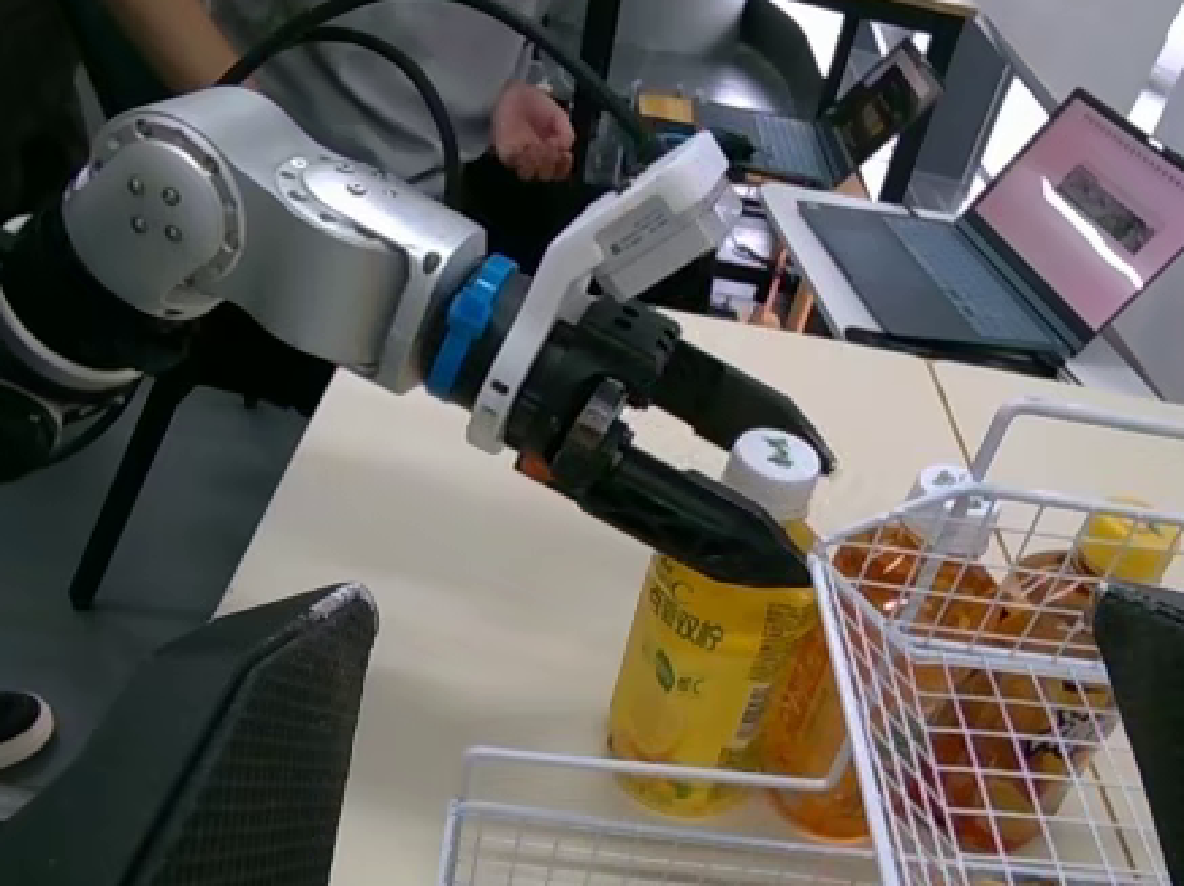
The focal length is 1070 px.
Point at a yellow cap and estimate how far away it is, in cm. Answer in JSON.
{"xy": [1133, 551], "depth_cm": 34.9}
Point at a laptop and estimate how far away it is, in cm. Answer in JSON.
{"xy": [1098, 207], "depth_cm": 114.6}
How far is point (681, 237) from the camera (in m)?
0.295
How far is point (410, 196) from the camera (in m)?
0.328
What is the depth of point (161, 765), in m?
0.065
